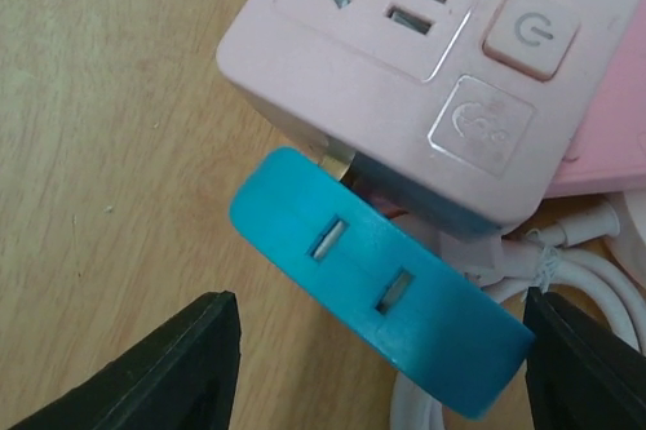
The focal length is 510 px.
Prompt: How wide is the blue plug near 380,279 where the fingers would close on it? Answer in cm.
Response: 1.7

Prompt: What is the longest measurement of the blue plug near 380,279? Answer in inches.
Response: 2.1

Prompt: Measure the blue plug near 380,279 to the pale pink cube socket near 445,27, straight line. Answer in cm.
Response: 4.1

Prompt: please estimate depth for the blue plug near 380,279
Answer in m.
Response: 0.080

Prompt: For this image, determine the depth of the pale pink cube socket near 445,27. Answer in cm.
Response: 8.2

